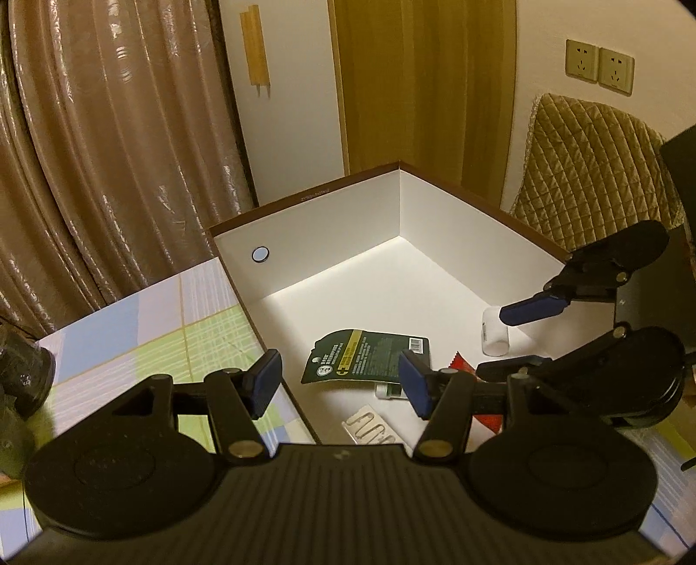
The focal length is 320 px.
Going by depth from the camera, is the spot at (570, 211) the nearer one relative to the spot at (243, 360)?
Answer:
No
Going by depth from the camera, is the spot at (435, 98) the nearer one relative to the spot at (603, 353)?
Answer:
No
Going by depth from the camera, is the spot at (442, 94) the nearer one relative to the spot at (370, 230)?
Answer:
No
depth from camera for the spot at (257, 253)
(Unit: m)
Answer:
0.347
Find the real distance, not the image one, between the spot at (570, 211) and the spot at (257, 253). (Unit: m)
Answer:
0.660
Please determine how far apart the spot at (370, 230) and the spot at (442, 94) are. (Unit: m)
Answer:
0.356
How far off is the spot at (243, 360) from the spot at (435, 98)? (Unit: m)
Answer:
0.560
